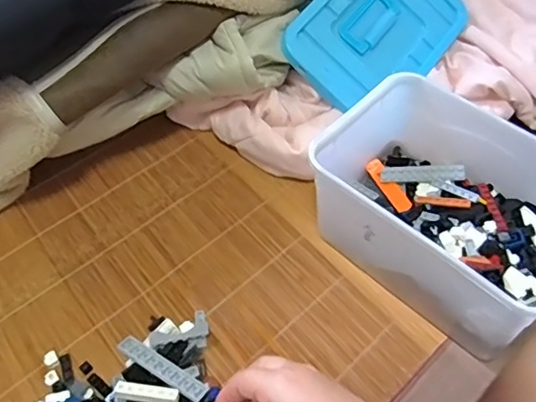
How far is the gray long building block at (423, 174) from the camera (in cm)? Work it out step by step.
Edges: (380, 174), (465, 174)
True size ≈ 8.3 cm
Apparent size = 465 - 380 = 85 px
Focal length ≈ 520 px
Depth = focal length · true size / apparent size = 520 · 8.3 / 85 = 50.8 cm
